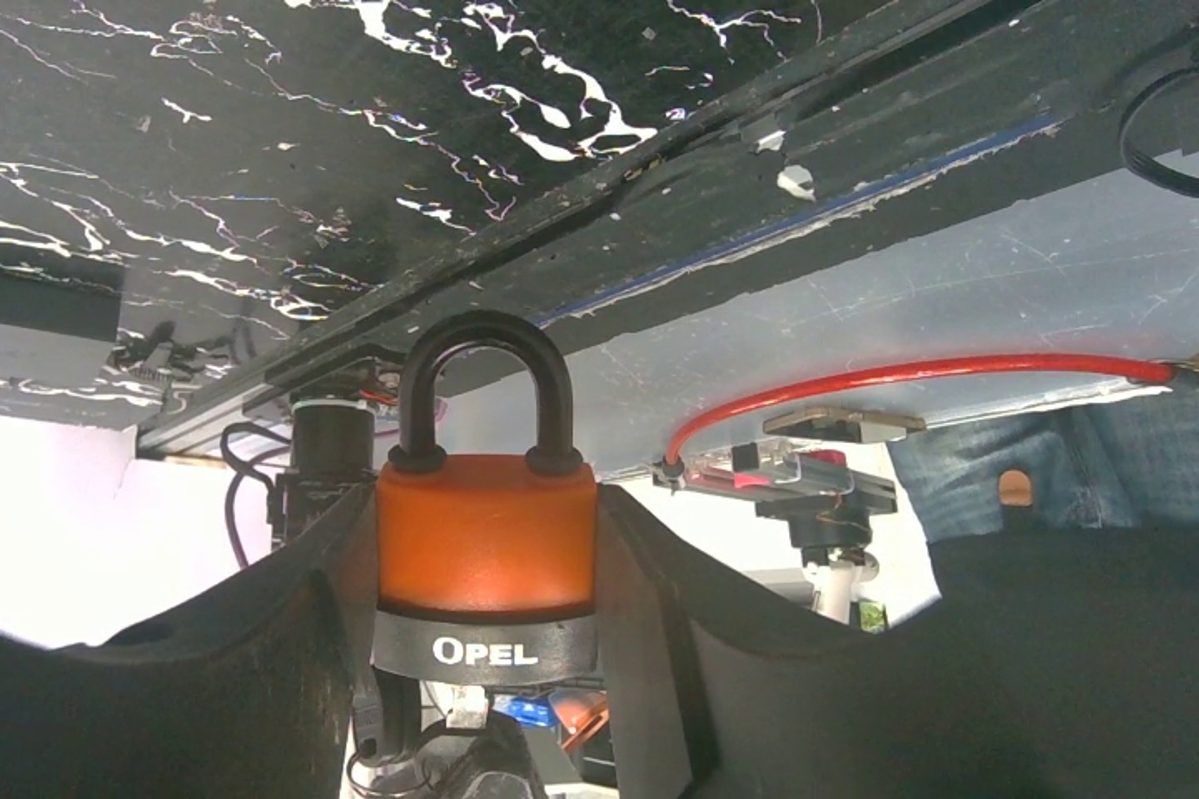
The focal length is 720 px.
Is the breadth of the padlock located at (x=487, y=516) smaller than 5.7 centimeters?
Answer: yep
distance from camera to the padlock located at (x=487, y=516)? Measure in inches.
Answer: 5.3 inches
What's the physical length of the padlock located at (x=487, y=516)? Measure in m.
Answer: 0.071 meters
